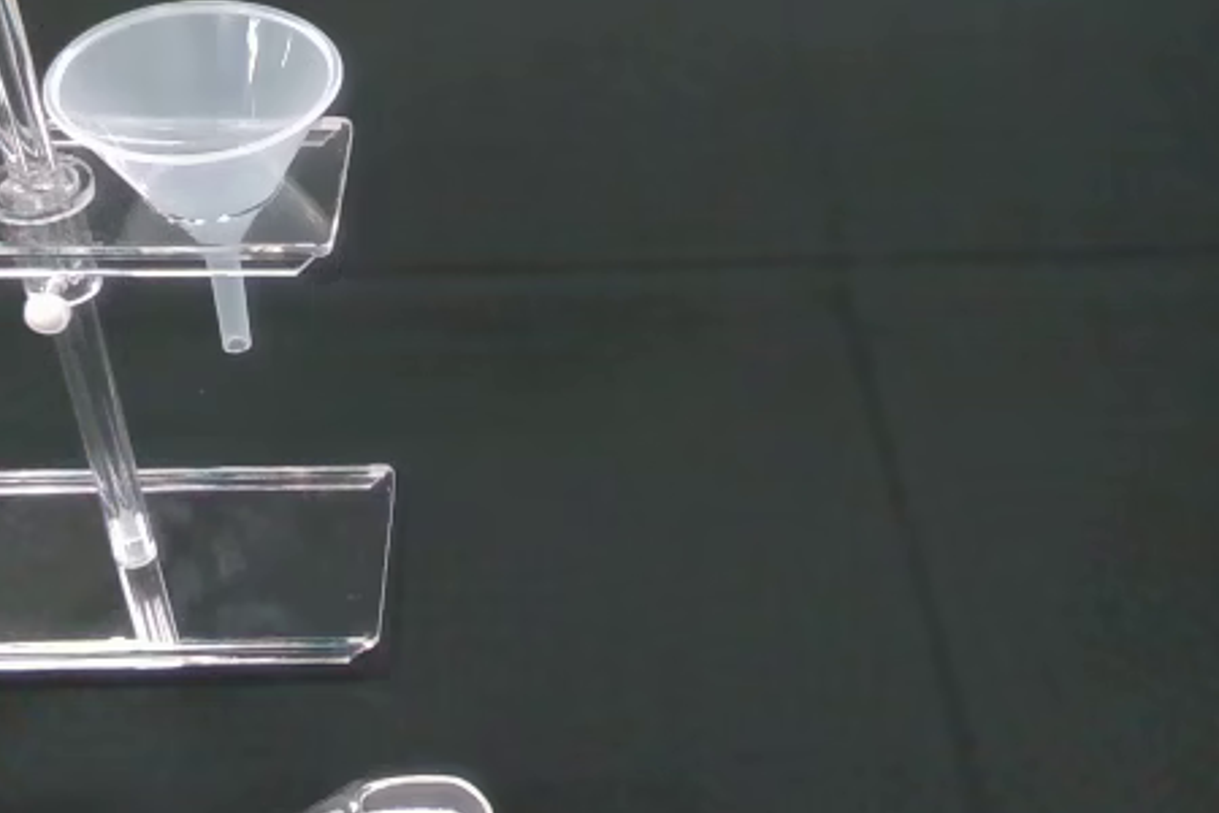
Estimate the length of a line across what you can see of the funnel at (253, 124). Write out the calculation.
Physical size ~ 7.3 cm
Endpoints: (149, 203), (339, 59)
Apparent size = sqrt((339 - 149)**2 + (203 - 59)**2) = 238 px
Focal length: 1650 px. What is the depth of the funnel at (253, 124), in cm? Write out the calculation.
Distance = focal length * physical size / apparent size = 1650 * 7.3 / 238 = 50.6 cm
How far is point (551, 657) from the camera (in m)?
0.619
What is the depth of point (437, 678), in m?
0.611
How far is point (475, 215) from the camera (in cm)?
83.2
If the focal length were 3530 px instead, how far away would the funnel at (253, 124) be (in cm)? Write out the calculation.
Distance = focal length * physical size / apparent size = 3530 * 7.3 / 238 = 108.3 cm
